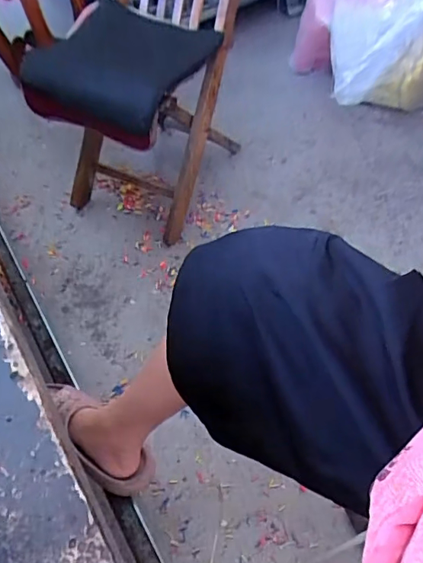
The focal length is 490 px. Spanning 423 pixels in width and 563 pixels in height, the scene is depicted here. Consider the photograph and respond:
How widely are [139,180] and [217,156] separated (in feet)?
0.689

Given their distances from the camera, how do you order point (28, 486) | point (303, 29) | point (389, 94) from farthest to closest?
1. point (303, 29)
2. point (389, 94)
3. point (28, 486)

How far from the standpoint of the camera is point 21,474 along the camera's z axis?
364mm

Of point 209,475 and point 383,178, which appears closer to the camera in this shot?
point 209,475

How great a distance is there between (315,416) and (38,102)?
3.192 feet

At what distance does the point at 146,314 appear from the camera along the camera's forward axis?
1.112 m

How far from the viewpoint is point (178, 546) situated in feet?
2.656

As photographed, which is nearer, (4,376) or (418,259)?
(4,376)

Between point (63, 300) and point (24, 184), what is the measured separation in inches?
18.81

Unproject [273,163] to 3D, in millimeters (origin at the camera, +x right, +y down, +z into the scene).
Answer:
(168, -315, 1347)

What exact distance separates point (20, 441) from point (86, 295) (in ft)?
2.662

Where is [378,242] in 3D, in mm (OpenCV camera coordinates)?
(403, -93, 1179)

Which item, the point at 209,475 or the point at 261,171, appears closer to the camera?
the point at 209,475

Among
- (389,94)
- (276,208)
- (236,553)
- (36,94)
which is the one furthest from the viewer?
(389,94)

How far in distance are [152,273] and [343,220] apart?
0.487m

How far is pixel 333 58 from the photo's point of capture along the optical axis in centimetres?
136.0

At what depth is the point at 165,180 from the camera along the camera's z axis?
1.337m

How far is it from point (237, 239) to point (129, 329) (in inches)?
23.56

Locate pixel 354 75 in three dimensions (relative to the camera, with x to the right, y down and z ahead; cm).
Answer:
(37.3, -53.3, 131.1)

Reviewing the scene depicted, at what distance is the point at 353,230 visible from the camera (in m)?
1.205

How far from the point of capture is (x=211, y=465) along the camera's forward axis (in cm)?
88.6

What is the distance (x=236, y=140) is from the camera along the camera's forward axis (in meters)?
1.352

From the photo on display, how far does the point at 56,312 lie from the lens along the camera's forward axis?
1.153 metres
